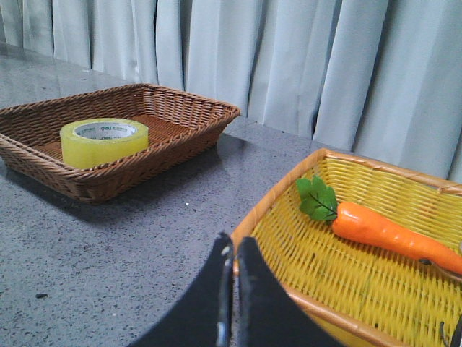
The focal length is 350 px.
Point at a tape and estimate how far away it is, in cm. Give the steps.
Position in the image: (92, 142)
Opposite edges: (62, 147), (147, 135)
Apparent size = sqrt((147 - 62)^2 + (147 - 135)^2) = 86 px
Physical size: about 10.5 cm
Distance from the camera = focal length * physical size / apparent size = 350 * 10.5 / 86 = 42.7 cm
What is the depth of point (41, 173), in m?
0.409
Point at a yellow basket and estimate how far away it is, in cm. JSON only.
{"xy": [372, 296], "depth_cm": 33.2}
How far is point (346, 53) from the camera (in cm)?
60.8
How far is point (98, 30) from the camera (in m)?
0.972
